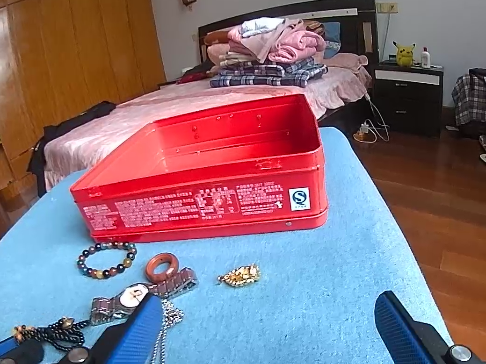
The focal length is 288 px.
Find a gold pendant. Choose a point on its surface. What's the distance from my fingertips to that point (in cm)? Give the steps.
Where the fingertips would meet: pixel (270, 294), depth ≈ 12.9 cm
Gold pendant: pixel (239, 274), depth ≈ 19.9 cm
Forward = object depth - fingertip depth = 19.9 - 12.9 = 7.0 cm
Right of the fingertips ≈ -2.2 cm
Down from the fingertips ≈ 0.5 cm
Distance = √(forward² + right² + down²) = √(7.0² + (-2.2)² + 0.5²) = 7.4 cm
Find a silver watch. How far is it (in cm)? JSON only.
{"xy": [123, 301], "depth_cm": 18.6}
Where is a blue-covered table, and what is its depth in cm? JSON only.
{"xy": [269, 340], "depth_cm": 15.7}
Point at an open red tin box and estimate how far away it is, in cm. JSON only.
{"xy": [212, 182], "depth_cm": 21.7}
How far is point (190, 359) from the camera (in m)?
0.151
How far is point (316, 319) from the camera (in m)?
0.165
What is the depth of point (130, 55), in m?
2.903
